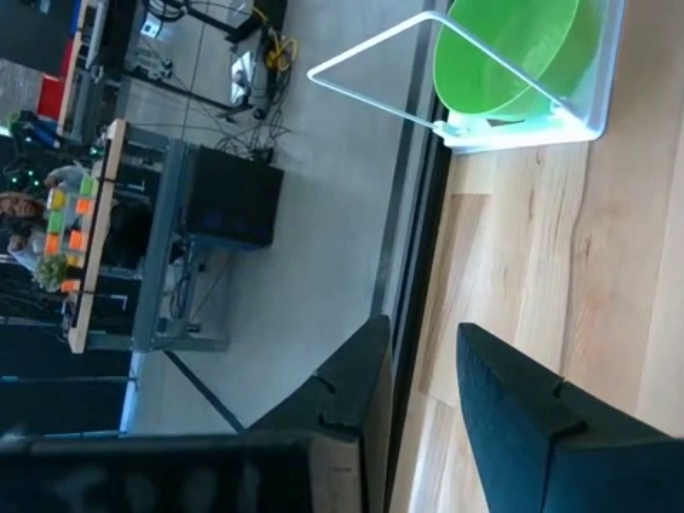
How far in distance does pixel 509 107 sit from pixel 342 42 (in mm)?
2305

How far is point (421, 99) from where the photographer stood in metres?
1.781

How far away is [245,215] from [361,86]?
937 millimetres

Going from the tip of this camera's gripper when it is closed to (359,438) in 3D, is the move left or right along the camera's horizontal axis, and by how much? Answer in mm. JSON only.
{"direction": "left", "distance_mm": 17}

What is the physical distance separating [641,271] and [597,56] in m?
0.142

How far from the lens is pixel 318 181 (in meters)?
2.343

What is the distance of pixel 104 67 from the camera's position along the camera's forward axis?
2.808m

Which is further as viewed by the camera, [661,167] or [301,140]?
[301,140]

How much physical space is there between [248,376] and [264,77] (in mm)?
1830

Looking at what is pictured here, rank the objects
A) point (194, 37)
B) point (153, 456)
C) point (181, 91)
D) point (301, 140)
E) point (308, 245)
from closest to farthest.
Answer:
point (153, 456) < point (308, 245) < point (301, 140) < point (181, 91) < point (194, 37)

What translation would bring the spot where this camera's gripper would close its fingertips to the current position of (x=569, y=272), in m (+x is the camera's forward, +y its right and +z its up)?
(0.184, 0.130, 0.009)

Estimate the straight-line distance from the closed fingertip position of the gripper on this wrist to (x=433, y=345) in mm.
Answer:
287

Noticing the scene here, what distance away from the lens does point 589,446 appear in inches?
2.03

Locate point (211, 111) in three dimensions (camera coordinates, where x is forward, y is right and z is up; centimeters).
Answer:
(343.4, -93.3, 104.6)

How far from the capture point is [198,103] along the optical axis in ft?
11.616

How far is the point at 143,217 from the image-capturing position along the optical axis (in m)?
2.647

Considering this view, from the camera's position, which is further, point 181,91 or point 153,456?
point 181,91

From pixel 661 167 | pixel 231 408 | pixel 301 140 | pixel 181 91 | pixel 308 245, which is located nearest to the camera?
pixel 661 167

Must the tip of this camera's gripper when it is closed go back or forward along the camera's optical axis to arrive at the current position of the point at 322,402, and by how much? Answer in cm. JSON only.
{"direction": "back", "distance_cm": 4.0}

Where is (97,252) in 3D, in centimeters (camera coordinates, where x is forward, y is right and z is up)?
(241.1, -121.3, 1.7)

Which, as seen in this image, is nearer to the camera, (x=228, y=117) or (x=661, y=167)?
(x=661, y=167)

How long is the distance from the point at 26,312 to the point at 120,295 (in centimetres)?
160.1

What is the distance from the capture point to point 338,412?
0.065 metres

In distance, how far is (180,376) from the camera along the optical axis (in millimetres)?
3648

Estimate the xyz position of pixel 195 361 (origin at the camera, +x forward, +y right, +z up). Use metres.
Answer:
(3.419, -1.043, -0.755)

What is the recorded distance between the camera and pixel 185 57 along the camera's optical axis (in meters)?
3.604

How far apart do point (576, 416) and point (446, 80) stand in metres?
0.321
